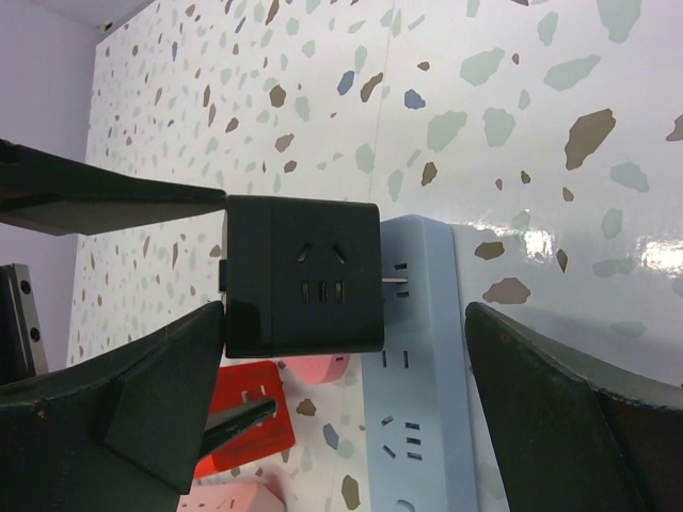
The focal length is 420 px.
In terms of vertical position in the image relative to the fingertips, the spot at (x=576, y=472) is further down.
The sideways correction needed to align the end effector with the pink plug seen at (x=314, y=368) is 2 centimetres left.
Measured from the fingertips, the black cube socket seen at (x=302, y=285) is 2 centimetres away.
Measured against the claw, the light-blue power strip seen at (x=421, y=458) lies right.
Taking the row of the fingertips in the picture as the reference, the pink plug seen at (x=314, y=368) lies below it.
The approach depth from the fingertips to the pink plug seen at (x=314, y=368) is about 3 centimetres.
